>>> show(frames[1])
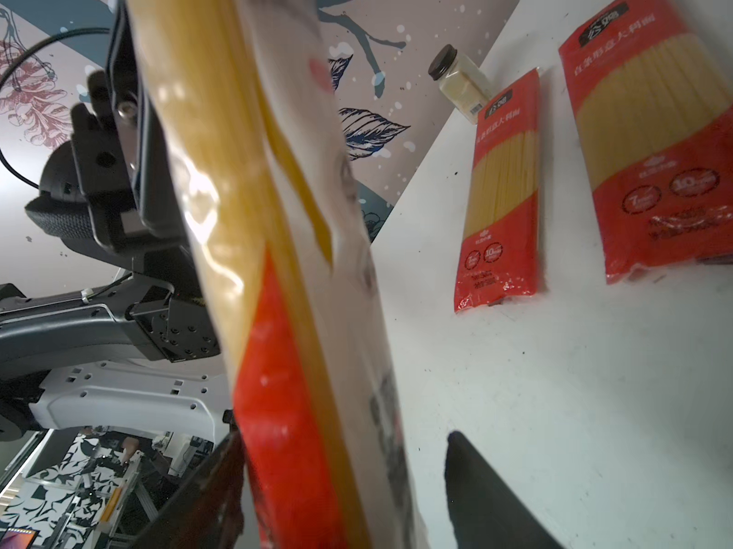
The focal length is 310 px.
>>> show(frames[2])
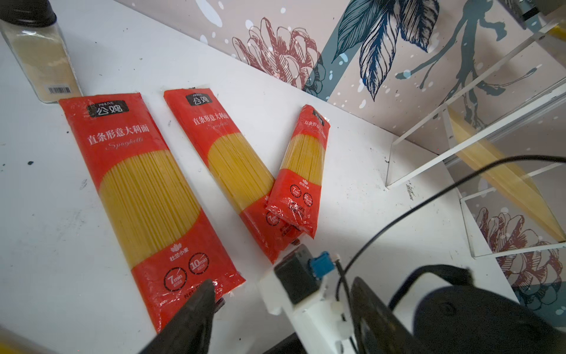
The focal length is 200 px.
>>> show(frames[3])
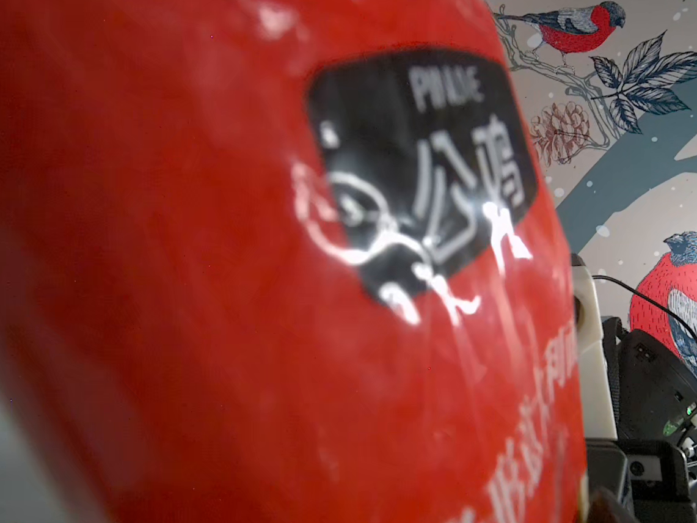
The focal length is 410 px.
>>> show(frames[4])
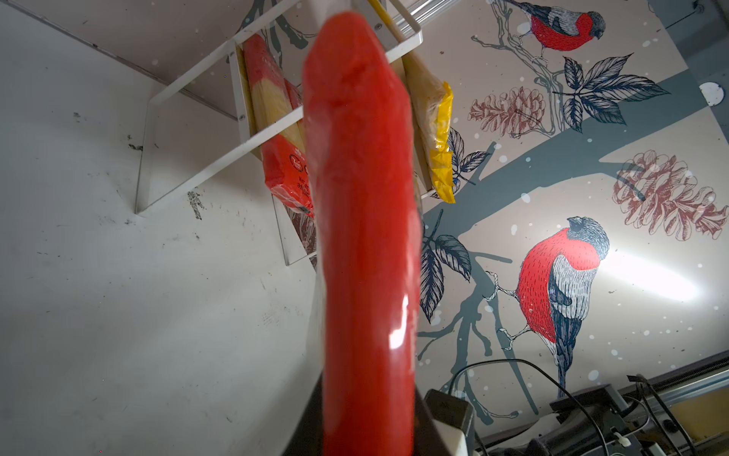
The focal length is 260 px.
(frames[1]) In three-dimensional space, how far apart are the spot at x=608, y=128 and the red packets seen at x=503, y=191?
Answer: 9.5 centimetres or so.
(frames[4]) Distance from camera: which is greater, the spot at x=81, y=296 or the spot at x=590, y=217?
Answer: It's the spot at x=590, y=217.
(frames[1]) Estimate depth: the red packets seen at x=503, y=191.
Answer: The red packets seen at x=503, y=191 sits about 34.0 centimetres away.
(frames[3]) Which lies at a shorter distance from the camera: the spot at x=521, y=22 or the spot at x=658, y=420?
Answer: The closer one is the spot at x=658, y=420.
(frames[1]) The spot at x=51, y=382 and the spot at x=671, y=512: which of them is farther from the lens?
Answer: I think the spot at x=51, y=382.
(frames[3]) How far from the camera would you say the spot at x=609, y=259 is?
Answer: Approximately 66.9 centimetres.
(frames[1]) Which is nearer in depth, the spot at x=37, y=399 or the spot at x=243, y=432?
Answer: The spot at x=243, y=432 is nearer the lens.
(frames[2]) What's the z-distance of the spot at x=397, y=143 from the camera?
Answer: About 62.4 centimetres.
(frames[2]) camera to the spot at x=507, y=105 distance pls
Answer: 62.0 centimetres, roughly.
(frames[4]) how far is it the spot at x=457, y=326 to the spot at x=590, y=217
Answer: Best guess: 39.9 centimetres.
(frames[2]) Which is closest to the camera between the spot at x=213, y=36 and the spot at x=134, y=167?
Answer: The spot at x=134, y=167 is the nearer one.
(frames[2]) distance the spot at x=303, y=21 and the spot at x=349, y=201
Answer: Straight line: 40.3 centimetres.
